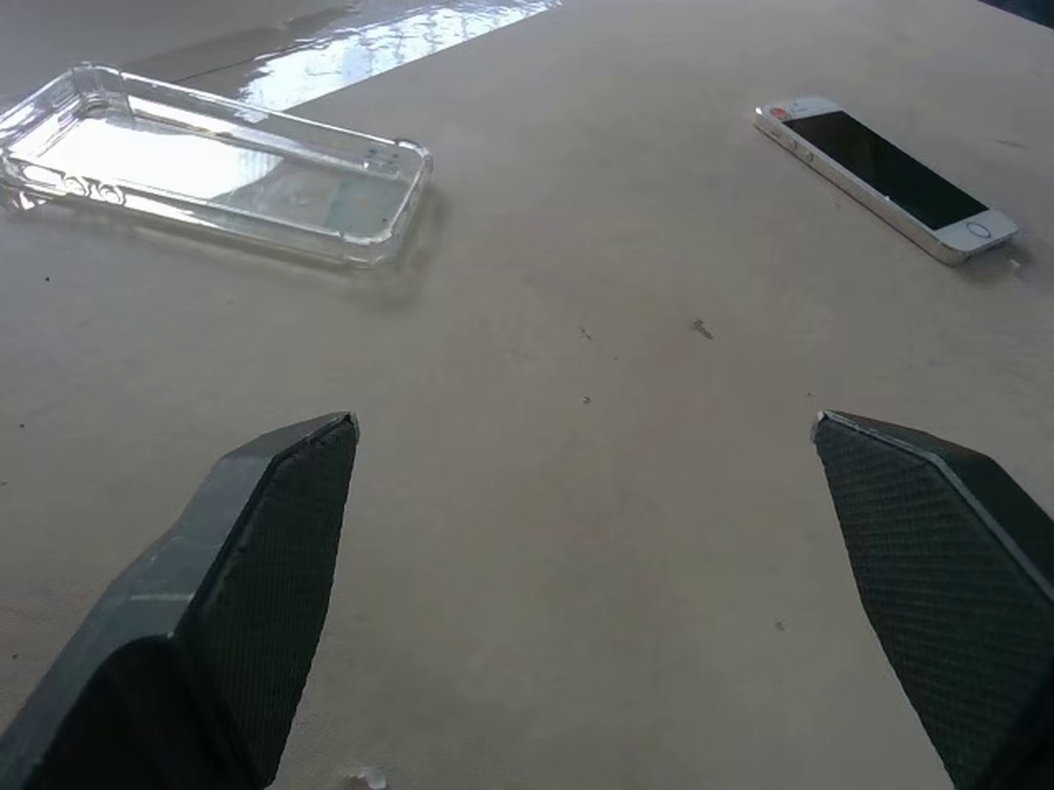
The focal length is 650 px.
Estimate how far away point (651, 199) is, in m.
0.247
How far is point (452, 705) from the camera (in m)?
0.116
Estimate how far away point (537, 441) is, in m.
0.162
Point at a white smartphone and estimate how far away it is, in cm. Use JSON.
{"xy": [952, 226], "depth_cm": 27.1}
